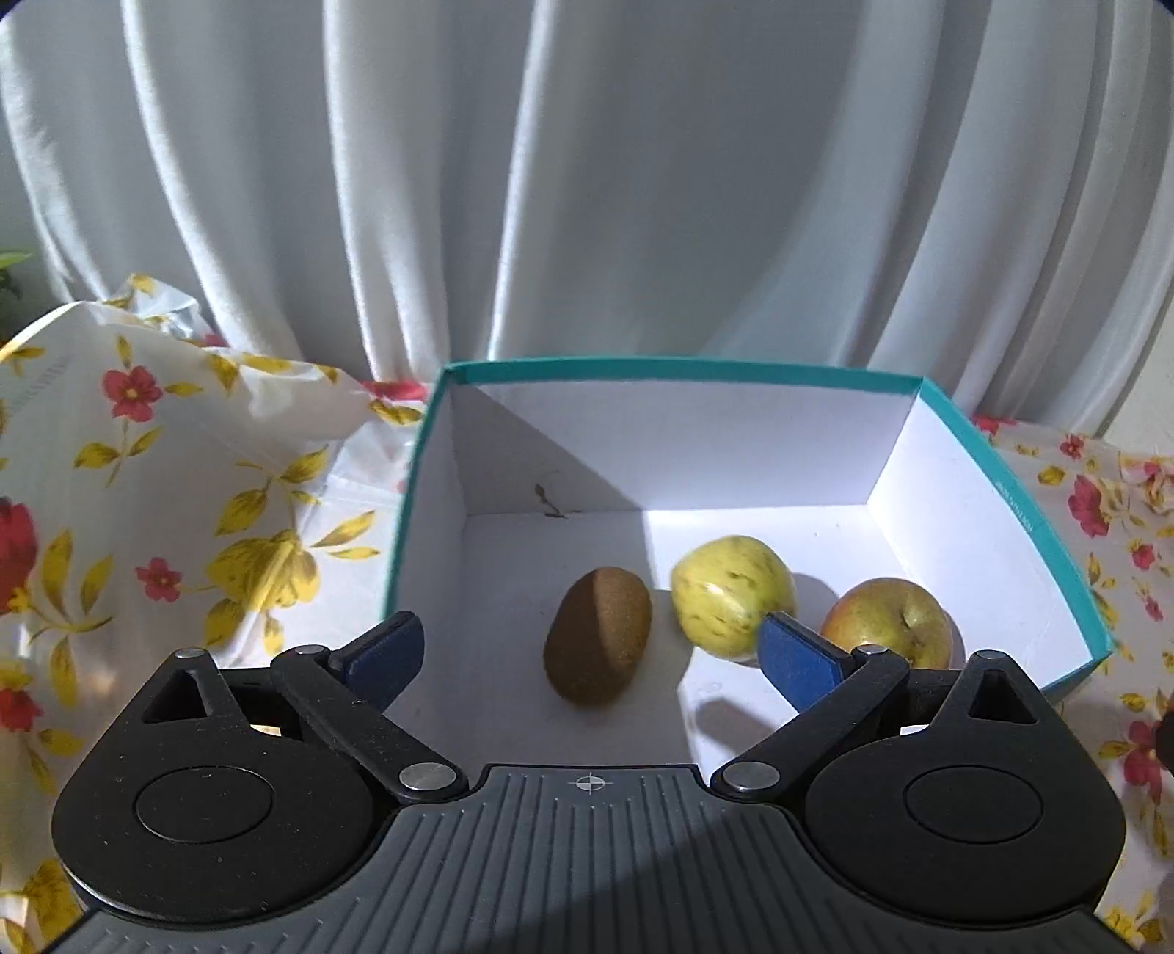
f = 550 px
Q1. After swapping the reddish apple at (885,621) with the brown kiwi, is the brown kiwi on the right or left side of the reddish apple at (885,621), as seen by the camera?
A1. right

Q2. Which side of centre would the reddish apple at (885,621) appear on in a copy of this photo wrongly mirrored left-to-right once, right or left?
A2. left

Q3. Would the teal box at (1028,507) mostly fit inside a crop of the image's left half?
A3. no

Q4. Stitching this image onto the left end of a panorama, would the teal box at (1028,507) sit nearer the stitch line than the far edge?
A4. yes

